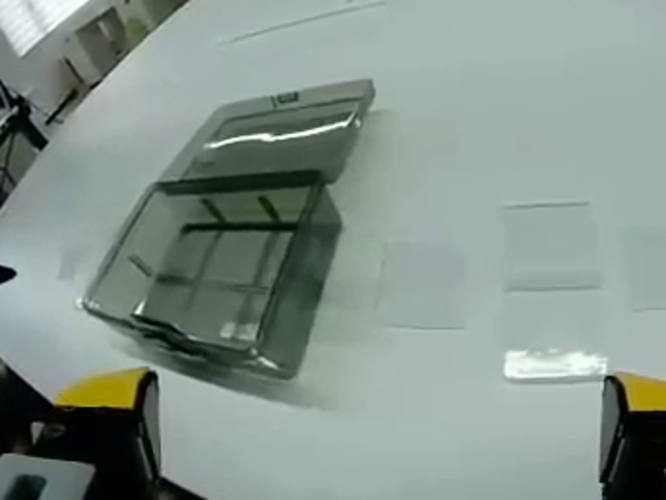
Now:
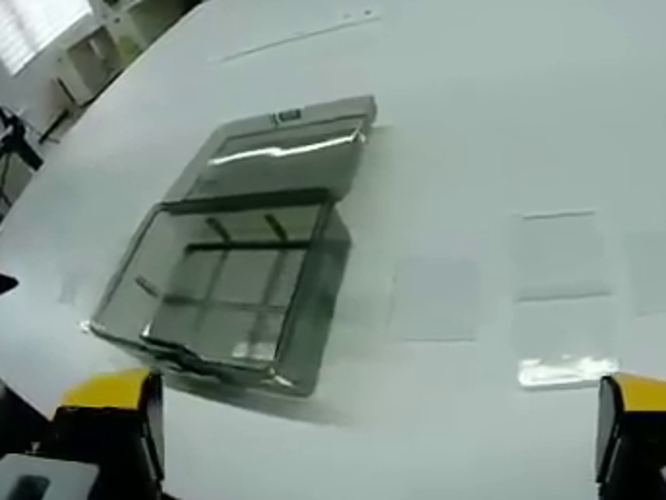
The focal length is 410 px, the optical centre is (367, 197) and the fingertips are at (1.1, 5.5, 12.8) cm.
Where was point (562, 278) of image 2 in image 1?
[554, 269]
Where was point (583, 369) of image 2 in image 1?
[571, 363]
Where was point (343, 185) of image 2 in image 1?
[336, 167]
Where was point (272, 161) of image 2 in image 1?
[265, 146]
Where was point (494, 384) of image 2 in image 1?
[480, 375]
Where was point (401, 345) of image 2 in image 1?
[388, 331]
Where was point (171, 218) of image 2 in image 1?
[167, 197]
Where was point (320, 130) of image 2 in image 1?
[317, 113]
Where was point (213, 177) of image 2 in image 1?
[209, 159]
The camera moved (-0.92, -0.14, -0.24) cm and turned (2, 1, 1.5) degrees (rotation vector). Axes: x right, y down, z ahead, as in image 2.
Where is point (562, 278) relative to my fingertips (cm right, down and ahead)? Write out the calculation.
In image 1: (554, 269)
Lens distortion: too large to triangulate
Depth by eye ≈ 20.3 cm
Right of the camera ≈ 10.7 cm
Down from the camera ≈ 4.4 cm
Offset = (right, down, depth) - fingertips = (10.7, 4.4, 20.3) - (1.1, 5.5, 12.8) = (9.6, -1.1, 7.5) cm
Between the fingers? no
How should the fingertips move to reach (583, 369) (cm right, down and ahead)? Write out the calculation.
In image 1: (571, 363)
Lens distortion: too large to triangulate
Depth by eye ≈ 16.6 cm
Right of the camera ≈ 10.5 cm
Down from the camera ≈ 8.3 cm
Offset = (right, down, depth) - fingertips = (10.5, 8.3, 16.6) - (1.1, 5.5, 12.8) = (9.4, 2.8, 3.8) cm
Between the fingers? no
